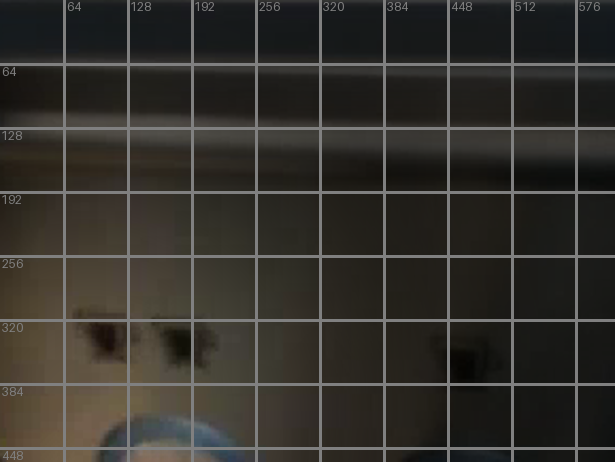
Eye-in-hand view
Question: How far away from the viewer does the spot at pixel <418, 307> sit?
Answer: 10.8 cm

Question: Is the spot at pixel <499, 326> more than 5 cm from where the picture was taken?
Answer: yes

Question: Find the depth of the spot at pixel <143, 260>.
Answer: 11.6 cm

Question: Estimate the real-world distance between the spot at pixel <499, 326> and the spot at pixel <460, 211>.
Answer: 1.1 cm

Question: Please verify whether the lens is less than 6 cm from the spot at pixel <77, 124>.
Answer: no

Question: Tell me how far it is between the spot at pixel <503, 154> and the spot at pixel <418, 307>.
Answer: 1.7 cm

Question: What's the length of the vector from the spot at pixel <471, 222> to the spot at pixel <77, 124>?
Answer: 3.2 cm

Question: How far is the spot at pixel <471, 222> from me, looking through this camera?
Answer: 10.2 cm

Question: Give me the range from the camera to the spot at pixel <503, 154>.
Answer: 9.8 cm

